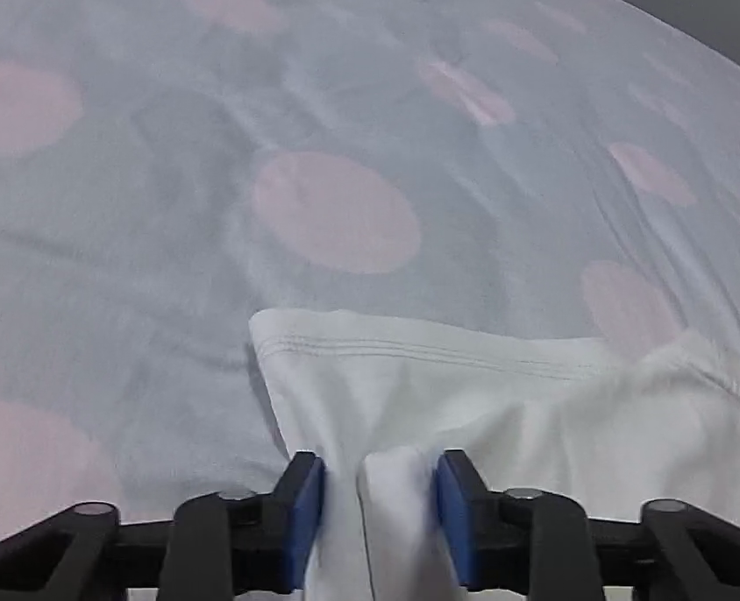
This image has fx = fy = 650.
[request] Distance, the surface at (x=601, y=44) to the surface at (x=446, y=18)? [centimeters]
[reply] 24.8 cm
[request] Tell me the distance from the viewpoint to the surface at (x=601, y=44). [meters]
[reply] 0.645 m
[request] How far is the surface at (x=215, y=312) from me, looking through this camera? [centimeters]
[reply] 20.5 cm
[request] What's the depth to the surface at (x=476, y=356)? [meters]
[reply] 0.201 m
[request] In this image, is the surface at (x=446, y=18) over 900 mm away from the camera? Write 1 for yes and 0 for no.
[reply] 0
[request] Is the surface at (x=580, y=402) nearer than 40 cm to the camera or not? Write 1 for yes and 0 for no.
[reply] 1
